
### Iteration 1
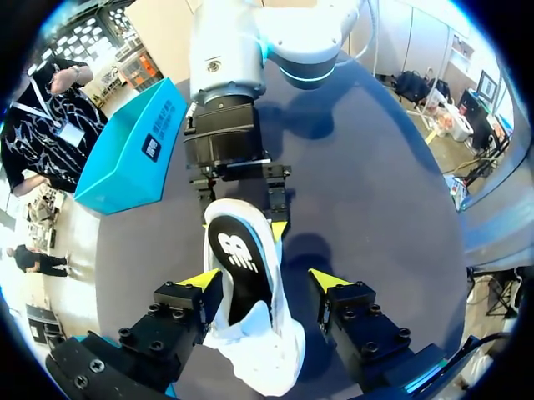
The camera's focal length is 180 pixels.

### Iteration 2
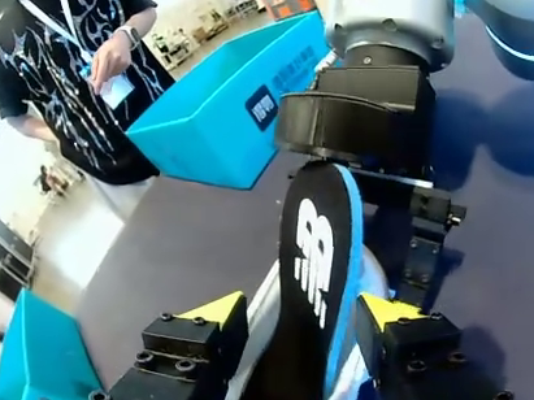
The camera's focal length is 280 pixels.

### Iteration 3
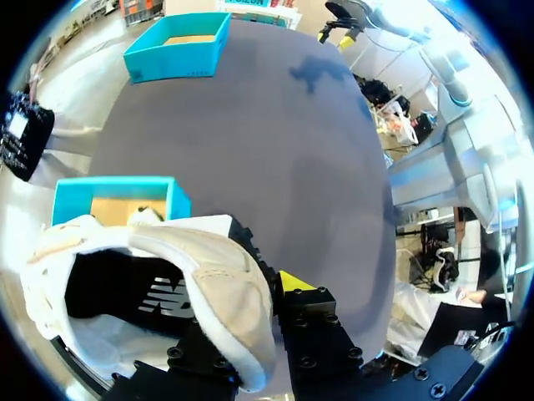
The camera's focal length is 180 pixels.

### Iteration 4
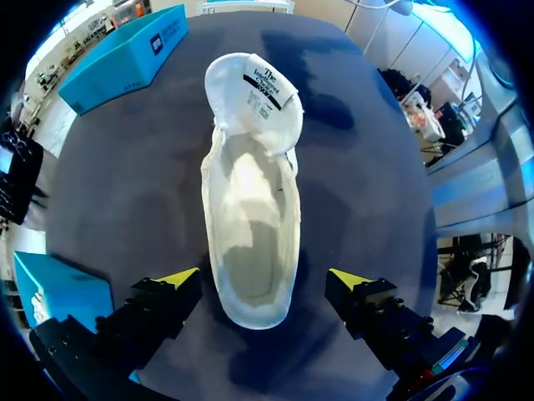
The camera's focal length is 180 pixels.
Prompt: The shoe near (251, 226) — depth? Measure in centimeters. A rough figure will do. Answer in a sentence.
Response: The scene depth at the shoe near (251, 226) is 22 cm.

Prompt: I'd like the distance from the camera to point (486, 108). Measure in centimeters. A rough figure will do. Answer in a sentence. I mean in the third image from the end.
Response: Point (486, 108) is at a depth of 27 cm.

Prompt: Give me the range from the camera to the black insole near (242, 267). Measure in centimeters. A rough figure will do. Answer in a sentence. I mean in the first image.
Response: Along the camera's viewing axis, the black insole near (242, 267) is 19 cm out.

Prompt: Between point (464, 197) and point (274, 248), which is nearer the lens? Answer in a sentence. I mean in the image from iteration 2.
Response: Between point (274, 248) and point (464, 197), the one more in the foreground is point (464, 197).

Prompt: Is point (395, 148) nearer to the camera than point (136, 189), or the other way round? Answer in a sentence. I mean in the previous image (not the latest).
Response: Checking point (136, 189) against point (395, 148), the one with less depth is point (136, 189).

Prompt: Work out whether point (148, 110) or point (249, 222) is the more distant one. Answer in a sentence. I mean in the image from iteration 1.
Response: Out of point (148, 110) and point (249, 222), the one further from the camera is point (148, 110).

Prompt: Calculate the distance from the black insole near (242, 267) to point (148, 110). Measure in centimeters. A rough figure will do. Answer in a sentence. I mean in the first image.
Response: Measured in 3D, the distance from the black insole near (242, 267) to point (148, 110) is 41 cm.

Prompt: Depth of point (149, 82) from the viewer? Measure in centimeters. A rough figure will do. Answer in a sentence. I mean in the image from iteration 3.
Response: Relative to the camera, point (149, 82) sits at a depth of 38 cm.

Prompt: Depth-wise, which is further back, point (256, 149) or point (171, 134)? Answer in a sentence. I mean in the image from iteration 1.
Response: Between point (256, 149) and point (171, 134), the more distant from the lens is point (171, 134).

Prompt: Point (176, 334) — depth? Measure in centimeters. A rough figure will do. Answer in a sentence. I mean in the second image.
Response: Point (176, 334) is at a depth of 8 cm.

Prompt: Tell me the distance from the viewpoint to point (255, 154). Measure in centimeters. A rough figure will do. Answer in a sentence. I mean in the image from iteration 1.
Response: The range from the camera to point (255, 154) is 18 cm.

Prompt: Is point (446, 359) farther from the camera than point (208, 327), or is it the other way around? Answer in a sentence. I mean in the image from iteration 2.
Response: Checking point (446, 359) against point (208, 327), the farther from the camera turns out to be point (208, 327).

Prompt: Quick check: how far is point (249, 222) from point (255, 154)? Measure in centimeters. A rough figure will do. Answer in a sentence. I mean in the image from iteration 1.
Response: The actual distance between point (249, 222) and point (255, 154) is close to 7 cm.

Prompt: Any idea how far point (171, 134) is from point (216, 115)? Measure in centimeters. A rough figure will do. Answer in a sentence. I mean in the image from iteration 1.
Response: The distance from point (171, 134) to point (216, 115) is 33 cm.

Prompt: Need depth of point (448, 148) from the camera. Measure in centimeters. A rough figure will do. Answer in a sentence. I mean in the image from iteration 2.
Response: Point (448, 148) appears at a camera distance of 27 cm.

